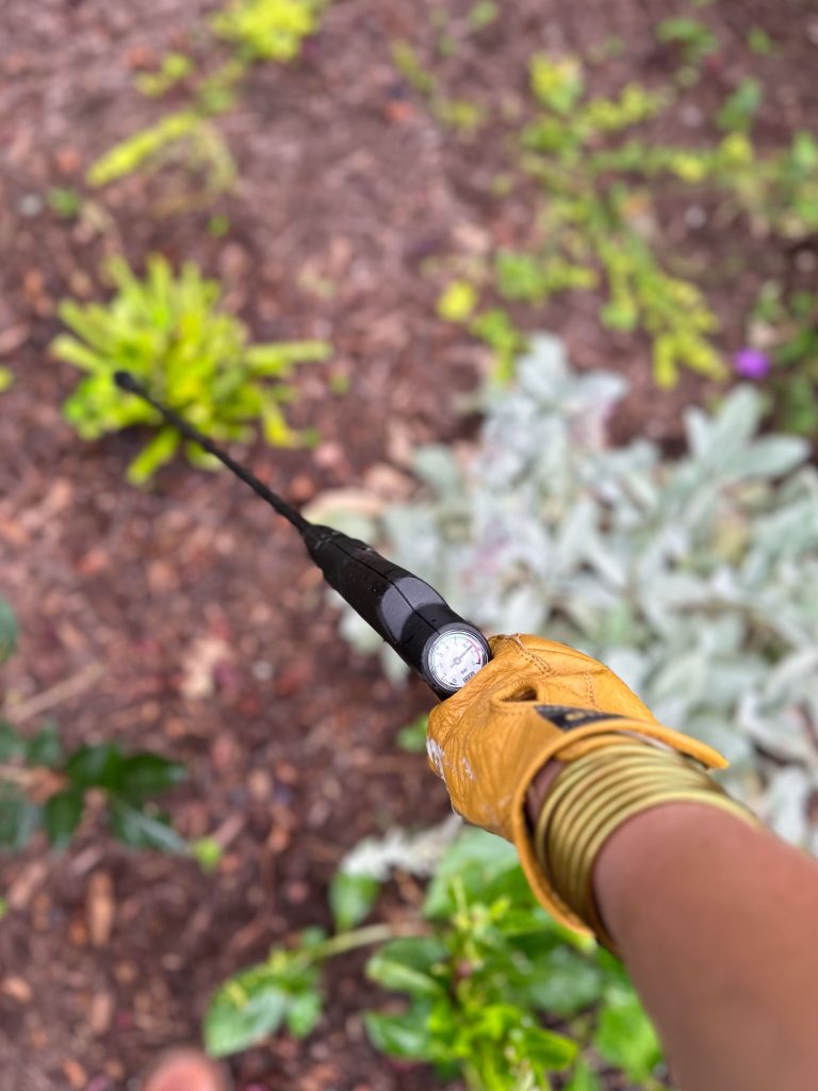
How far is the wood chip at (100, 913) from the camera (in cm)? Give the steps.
Endpoints: (100, 870), (100, 948)
Physical size: about 18.5 cm
Apparent size = 948 - 870 = 78 px
Focal length: about 830 px
Depth = focal length * physical size / apparent size = 830 * 18.5 / 78 = 196.9 cm
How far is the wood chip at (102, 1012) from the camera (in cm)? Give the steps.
Endpoints: (106, 991), (96, 1034)
Physical size: about 10.2 cm
Apparent size = sqrt((106 - 96)^2 + (1034 - 991)^2) = 44 px
Depth = focal length * physical size / apparent size = 830 * 10.2 / 44 = 192.4 cm
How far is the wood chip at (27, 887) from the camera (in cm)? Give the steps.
Endpoints: (43, 860), (9, 909)
Physical size: about 14.6 cm
Apparent size = sqrt((43 - 9)^2 + (909 - 860)^2) = 60 px
Depth = focal length * physical size / apparent size = 830 * 14.6 / 60 = 202.0 cm
